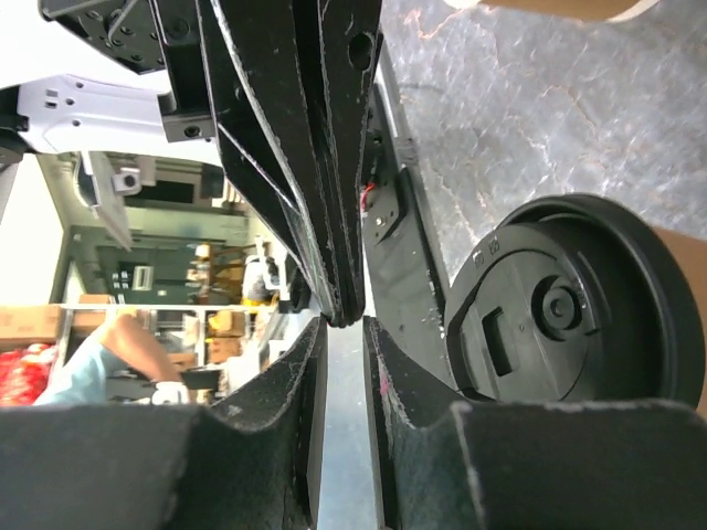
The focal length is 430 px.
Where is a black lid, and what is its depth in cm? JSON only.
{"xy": [570, 304], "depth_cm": 11.2}
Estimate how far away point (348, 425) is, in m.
0.546
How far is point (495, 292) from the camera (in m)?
0.141
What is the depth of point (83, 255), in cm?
479.4
